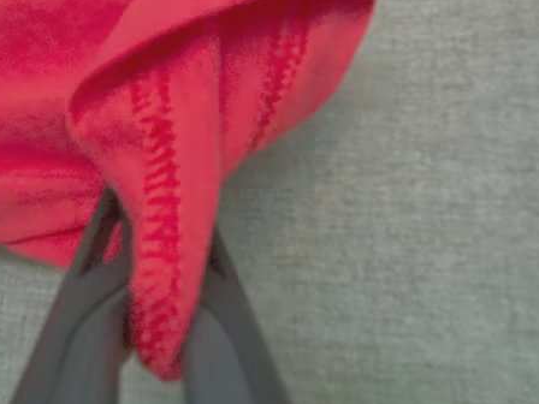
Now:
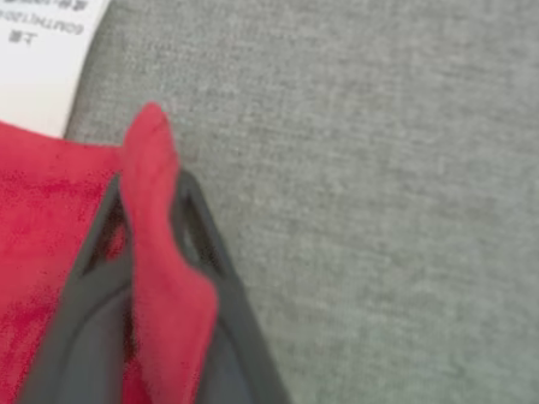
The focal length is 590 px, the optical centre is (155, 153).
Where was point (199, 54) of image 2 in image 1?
out of view
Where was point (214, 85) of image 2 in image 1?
out of view
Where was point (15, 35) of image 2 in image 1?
out of view
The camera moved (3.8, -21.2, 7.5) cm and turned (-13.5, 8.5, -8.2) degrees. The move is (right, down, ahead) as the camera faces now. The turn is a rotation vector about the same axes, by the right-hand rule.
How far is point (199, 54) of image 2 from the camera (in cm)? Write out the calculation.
Match in image 1: out of view, so can't triangulate
Depth: about 11.3 cm
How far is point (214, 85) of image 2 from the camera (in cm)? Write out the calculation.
Match in image 1: out of view, so can't triangulate
Depth: about 11.0 cm
